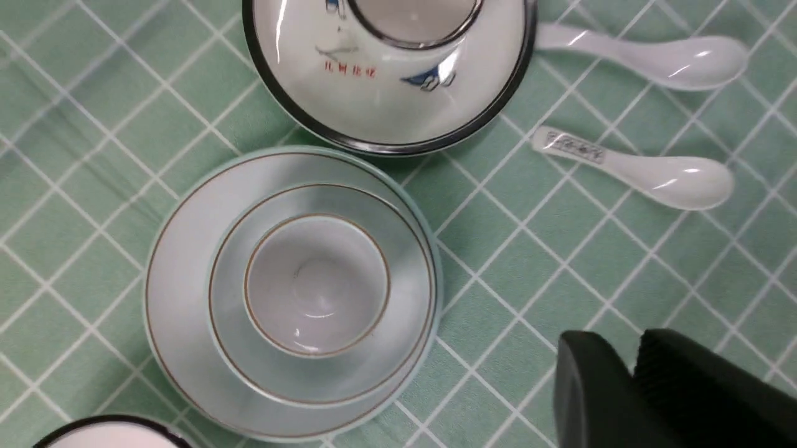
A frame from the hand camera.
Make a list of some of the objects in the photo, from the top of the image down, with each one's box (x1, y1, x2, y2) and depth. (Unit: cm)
- white plate: [243, 0, 537, 155]; 37.3 cm
- small white cup: [326, 0, 483, 78]; 30.6 cm
- white ceramic spoon: [535, 24, 748, 91]; 39.3 cm
- white ceramic spoon: [532, 126, 734, 210]; 38.2 cm
- white plate: [144, 146, 443, 442]; 34.3 cm
- white plate: [209, 184, 435, 407]; 33.3 cm
- white bowl: [208, 184, 435, 407]; 27.5 cm
- small white cup: [244, 215, 390, 358]; 30.7 cm

